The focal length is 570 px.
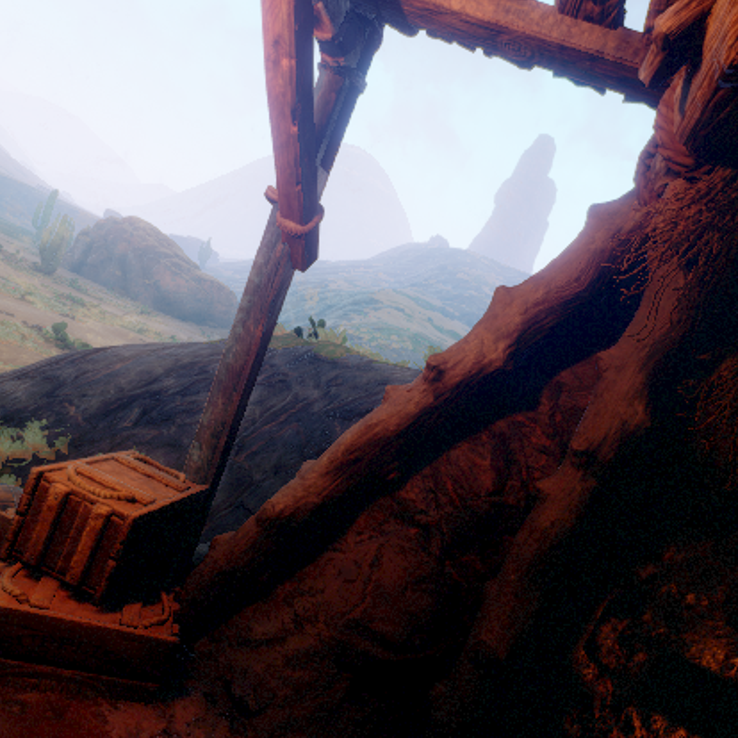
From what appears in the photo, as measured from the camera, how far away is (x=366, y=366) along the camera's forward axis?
23.6 feet

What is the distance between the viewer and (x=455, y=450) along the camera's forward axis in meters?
3.81

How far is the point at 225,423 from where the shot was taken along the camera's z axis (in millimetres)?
4289

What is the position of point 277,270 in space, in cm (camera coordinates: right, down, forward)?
(-63, -65, 416)

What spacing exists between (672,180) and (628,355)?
0.92 meters

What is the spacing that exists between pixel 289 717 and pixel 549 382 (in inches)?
110

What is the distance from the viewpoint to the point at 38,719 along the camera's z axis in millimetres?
2906

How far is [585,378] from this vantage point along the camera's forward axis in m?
3.70

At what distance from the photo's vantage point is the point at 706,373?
11.3 feet

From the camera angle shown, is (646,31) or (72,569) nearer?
(646,31)

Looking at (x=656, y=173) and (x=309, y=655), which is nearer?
(x=656, y=173)

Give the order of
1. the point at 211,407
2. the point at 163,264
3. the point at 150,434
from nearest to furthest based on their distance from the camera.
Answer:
the point at 211,407
the point at 150,434
the point at 163,264

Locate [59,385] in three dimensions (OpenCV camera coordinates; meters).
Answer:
(-3.78, 0.27, 7.29)

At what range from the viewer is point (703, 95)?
89.9 inches

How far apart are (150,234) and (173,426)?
36.9 meters

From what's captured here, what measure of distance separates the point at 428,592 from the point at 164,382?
15.5 ft

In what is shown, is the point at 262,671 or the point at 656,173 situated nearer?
the point at 656,173

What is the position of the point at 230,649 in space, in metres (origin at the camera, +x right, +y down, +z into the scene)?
(-0.97, 2.01, 3.87)

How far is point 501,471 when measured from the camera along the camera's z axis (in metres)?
3.67

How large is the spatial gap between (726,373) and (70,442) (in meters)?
6.29

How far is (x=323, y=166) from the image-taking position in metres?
4.15

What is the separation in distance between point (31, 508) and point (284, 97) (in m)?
2.75

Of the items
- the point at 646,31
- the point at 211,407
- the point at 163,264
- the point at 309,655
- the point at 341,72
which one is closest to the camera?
the point at 646,31
